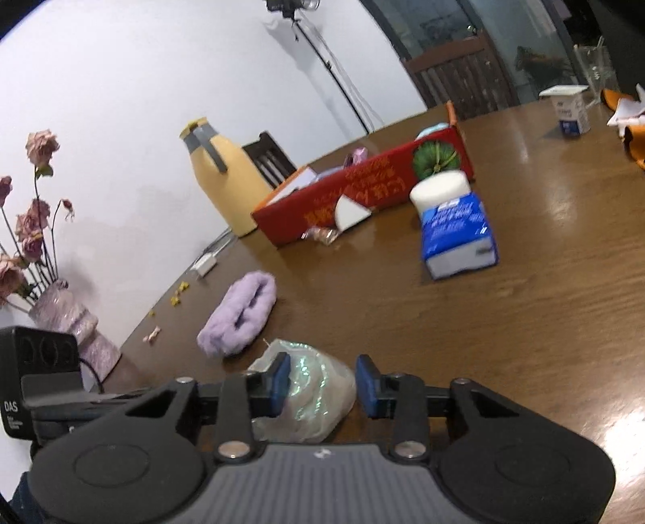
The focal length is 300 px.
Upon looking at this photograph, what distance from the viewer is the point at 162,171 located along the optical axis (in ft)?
2.71

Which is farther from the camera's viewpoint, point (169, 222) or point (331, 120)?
point (331, 120)

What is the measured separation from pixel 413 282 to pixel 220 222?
921 mm

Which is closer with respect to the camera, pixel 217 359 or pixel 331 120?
pixel 217 359

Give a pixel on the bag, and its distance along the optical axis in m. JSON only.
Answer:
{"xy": [310, 398], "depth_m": 0.127}

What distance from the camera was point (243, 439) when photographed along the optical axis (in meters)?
0.06

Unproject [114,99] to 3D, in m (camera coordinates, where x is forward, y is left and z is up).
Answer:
(0.665, 0.704, 0.651)

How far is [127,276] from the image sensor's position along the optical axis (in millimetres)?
710

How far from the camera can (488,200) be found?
0.26 meters

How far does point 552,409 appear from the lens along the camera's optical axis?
99 millimetres

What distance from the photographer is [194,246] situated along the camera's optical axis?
2.975ft

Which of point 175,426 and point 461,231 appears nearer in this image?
point 175,426

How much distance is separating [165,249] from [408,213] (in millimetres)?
761

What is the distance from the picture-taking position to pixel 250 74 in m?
1.23

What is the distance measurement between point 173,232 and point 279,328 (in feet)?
2.43

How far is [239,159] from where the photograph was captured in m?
0.63

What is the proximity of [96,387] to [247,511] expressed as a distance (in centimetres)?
73.8

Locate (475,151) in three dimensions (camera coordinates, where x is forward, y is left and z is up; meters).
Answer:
(0.370, -0.228, 0.211)
